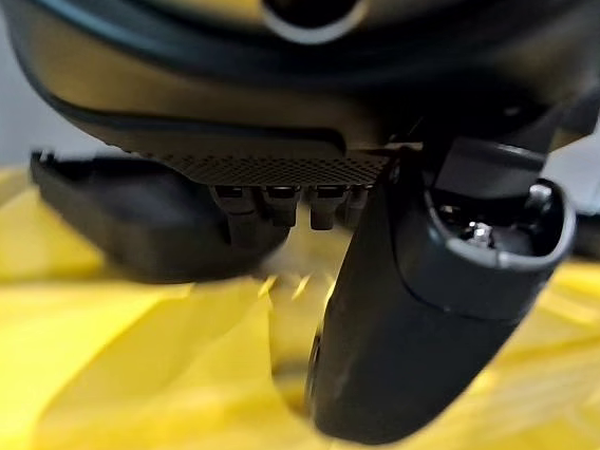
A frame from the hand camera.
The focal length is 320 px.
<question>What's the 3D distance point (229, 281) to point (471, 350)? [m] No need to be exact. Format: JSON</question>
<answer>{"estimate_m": 0.15}</answer>
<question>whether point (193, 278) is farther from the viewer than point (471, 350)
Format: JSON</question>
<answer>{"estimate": true}</answer>
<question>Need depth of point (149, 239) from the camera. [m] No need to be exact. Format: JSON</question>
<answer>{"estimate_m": 0.18}</answer>
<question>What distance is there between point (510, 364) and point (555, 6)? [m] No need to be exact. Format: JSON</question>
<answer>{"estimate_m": 0.17}</answer>
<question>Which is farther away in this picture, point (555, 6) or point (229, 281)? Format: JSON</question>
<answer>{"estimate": "point (229, 281)"}</answer>
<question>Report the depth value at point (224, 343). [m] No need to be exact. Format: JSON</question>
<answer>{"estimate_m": 0.15}</answer>
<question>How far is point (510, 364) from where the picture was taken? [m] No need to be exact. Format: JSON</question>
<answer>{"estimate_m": 0.16}</answer>
